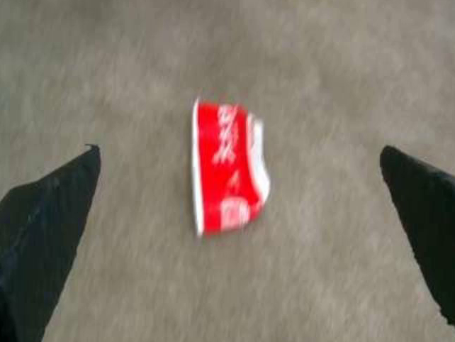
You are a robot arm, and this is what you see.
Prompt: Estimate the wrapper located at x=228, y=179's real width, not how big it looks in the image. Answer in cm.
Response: roughly 11.0cm

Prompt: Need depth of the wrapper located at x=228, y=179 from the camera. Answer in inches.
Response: Roughly 19.8in.

